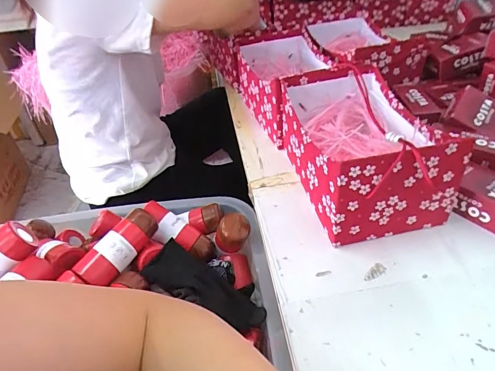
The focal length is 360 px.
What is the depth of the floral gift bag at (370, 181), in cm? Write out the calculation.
Endpoints: (283, 147), (472, 147)
True size ≈ 24.7 cm
Size in pixels = 472 − 283 = 189 px
Distance from the camera = focal length × true size / size in pixels = 360 × 24.7 / 189 = 47.0 cm
